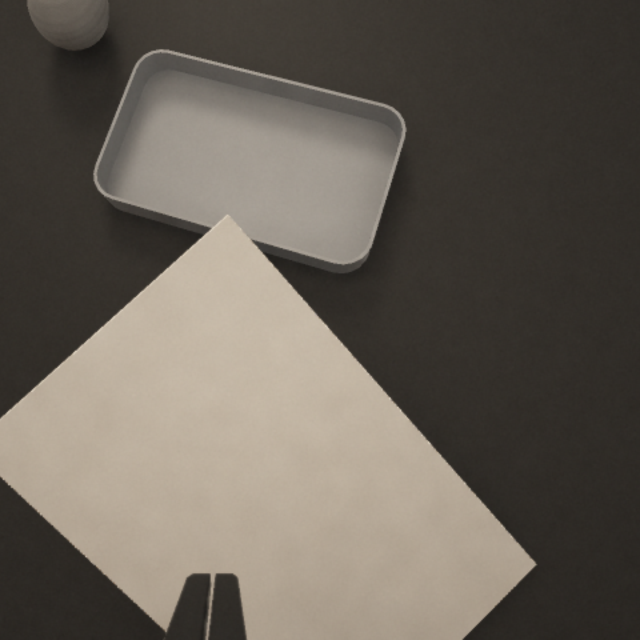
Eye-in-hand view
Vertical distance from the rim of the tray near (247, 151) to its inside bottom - 1.4 cm
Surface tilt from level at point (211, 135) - 0 degrees
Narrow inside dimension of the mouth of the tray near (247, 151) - 8.0 cm
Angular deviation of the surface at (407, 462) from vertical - 70 degrees
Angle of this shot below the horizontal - 80 degrees
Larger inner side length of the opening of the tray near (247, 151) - 13.7 cm
